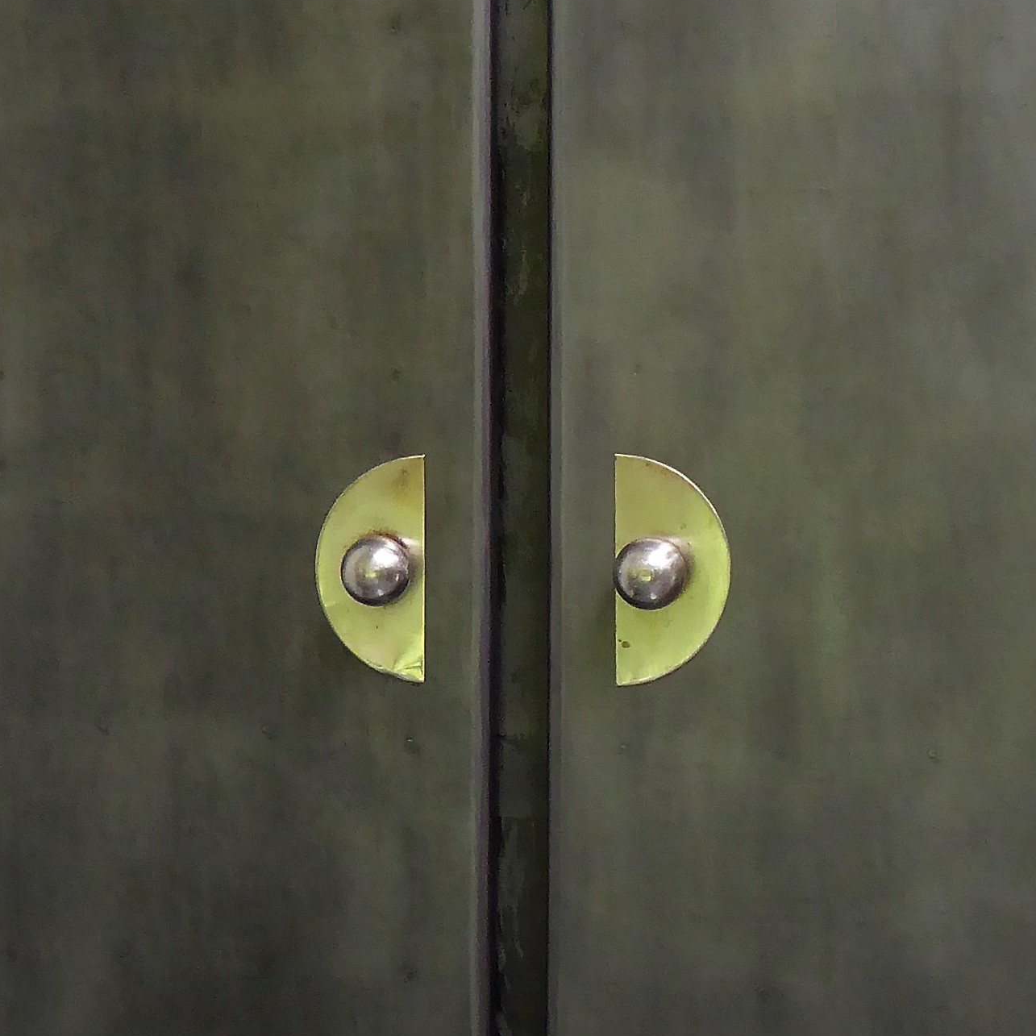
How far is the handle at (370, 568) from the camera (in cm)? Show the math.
Endpoints: (401, 457), (401, 678)
Actual size ≈ 15.2 cm
Size in the image = 678 − 457 = 221 px
Focal length ≈ 2700 px
Distance = focal length × actual size ÷ size in the image = 2700 × 15.2 ÷ 221 = 185.7 cm
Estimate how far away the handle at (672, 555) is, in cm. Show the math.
Endpoints: (642, 456), (642, 683)
Actual size ≈ 15.0 cm
Size in the image = 683 − 456 = 227 px
Distance = focal length × actual size ÷ size in the image = 2700 × 15.0 ÷ 227 = 178.4 cm
